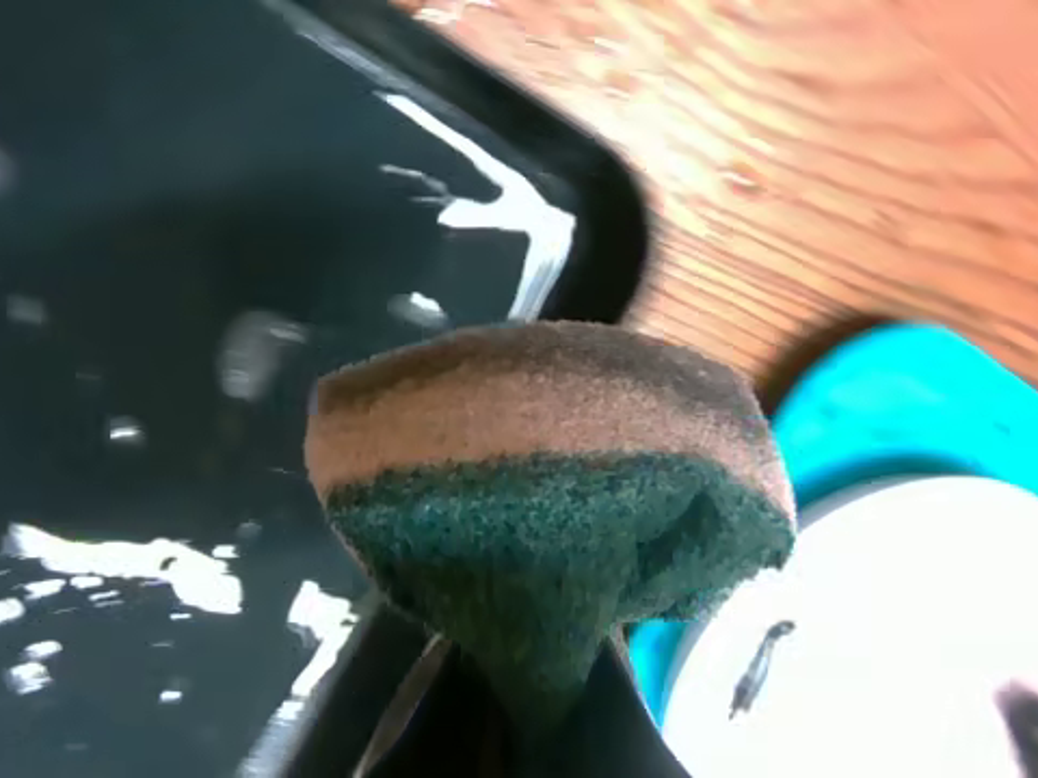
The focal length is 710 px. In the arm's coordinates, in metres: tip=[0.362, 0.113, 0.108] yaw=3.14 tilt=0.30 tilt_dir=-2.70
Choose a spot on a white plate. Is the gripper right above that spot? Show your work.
White plate: pixel (915, 606)
Spot straight below the gripper: (418, 387)
Offset right in the image ~ 0.187 m
Offset up in the image ~ -0.103 m
Image right, in the arm's axes = (cos(yaw), sin(yaw)) = (cos(3.14), sin(3.14)) = (-1.000, 0.002)
Image up, in the arm's axes = (-sin(yaw), cos(yaw)) = (-0.002, -1.000)
Move = offset right * image right + offset up * image up = 0.187 * (-1.000, 0.002) + (-0.103) * (-0.002, -1.000) = (-0.187, 0.103) m
Target = tip + move = (0.362, 0.113) + (-0.187, 0.103) = (0.175, 0.216) m
Distance to move = sqrt((-0.187)**2 + 0.103**2) = 0.213 m
Lined up (within 0.02 m)? 0.213 >= 0.02, so no
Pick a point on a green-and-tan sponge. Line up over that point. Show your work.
Green-and-tan sponge: pixel (548, 498)
Spot straight below the gripper: (418, 387)
Offset right in the image ~ -0.001 m
Offset up in the image ~ 0.029 m (as if seen from straight overhead; perspective puts the point's pixel below the landing spot)
Image right, in the arm's axes = (cos(yaw), sin(yaw)) = (cos(3.14), sin(3.14)) = (-1.000, 0.002)
Image up, in the arm's axes = (-sin(yaw), cos(yaw)) = (-0.002, -1.000)
Move = offset right * image right + offset up * image up = -0.001 * (-1.000, 0.002) + 0.029 * (-0.002, -1.000) = (0.001, -0.029) m
Target = tip + move = (0.362, 0.113) + (0.001, -0.029) = (0.363, 0.084) m
Distance to move = sqrt(0.001**2 + (-0.029)**2) = 0.029 m
Lined up before moving (within 0.02 m)? 0.029 >= 0.02, so no
